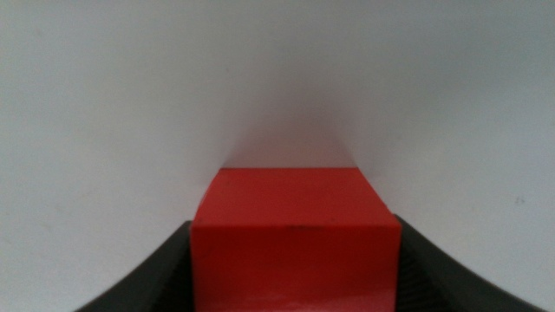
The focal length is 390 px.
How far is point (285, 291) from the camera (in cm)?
10.4
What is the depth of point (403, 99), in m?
0.137
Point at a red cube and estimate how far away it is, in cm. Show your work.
Pixel: (296, 229)
Opposite edges: (191, 240), (400, 240)
Apparent span = 400 - 191 = 209 px
Physical span: about 5.5 cm
Depth = focal length * physical span / apparent span = 390 * 5.5 / 209 = 10.3 cm
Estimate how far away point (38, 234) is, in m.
0.145
